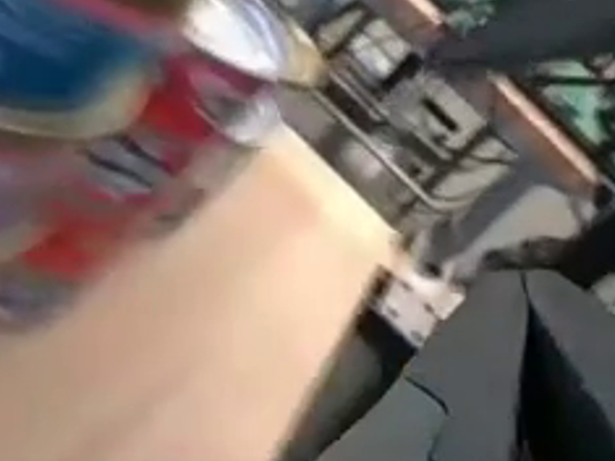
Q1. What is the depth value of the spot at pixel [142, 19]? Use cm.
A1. about 17.7 cm

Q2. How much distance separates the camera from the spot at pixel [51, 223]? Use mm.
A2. about 271 mm

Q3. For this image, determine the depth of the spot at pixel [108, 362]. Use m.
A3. about 0.325 m

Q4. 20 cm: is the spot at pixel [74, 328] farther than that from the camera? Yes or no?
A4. yes

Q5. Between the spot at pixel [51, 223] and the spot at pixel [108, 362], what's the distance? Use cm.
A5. about 7.3 cm

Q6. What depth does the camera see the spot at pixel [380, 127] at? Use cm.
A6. about 278.2 cm

